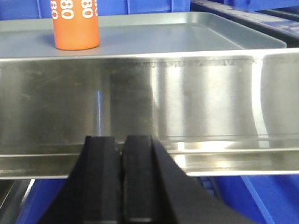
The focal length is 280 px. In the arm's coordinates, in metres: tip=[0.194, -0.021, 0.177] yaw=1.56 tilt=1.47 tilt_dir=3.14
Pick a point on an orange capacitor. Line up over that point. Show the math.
Orange capacitor: at (76, 6)
Where the gripper would land: (118, 148)
Error right in the picture: about -0.037 m
Error up in the picture: about 0.189 m
Picture right, in the arm's axes = (cos(yaw), sin(yaw)) = (cos(1.56), sin(1.56)) = (0.011, 1.000)
Picture up, in the arm's axes = (-sin(yaw), cos(yaw)) = (-1.000, 0.011)
Move = error right * picture right + error up * picture up = -0.037 * (0.011, 1.000) + 0.189 * (-1.000, 0.011) = (-0.189, -0.035) m
New position = tip + move = (0.194, -0.021) + (-0.189, -0.035) = (0.005, -0.056) m
Distance to move = sqrt((-0.189)^2 + (-0.035)^2) = 0.192 m
Lined up to begin with (within 0.02 m)? 0.192 >= 0.02, so no
